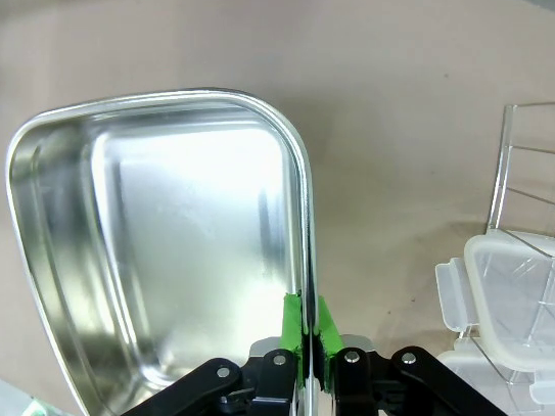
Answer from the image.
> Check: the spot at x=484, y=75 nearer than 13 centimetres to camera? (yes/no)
No
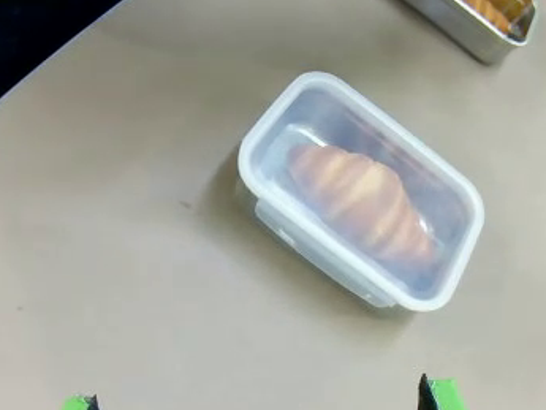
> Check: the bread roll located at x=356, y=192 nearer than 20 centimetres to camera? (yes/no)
No
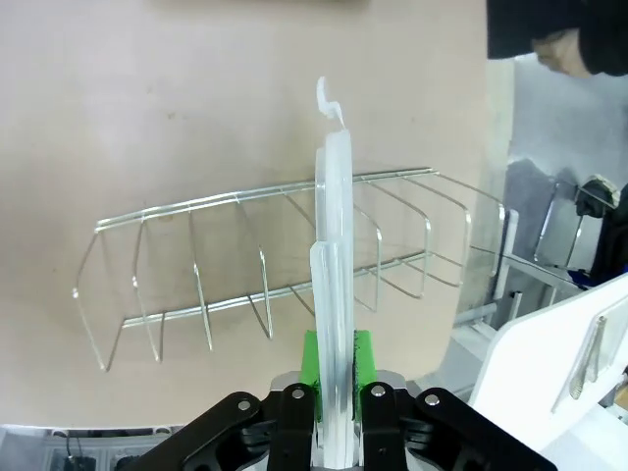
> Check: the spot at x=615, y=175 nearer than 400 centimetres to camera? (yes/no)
Yes
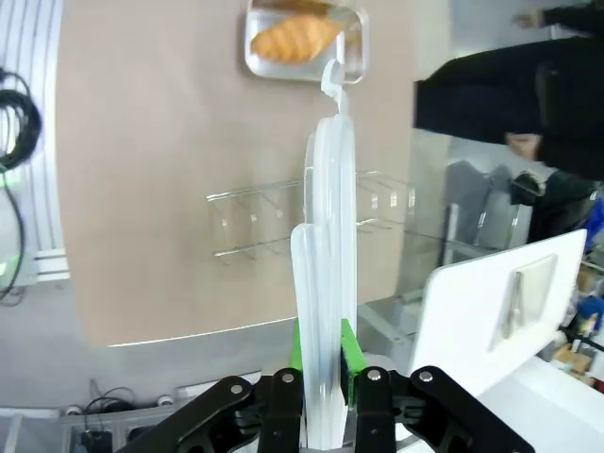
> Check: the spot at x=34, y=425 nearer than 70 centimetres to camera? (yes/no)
No
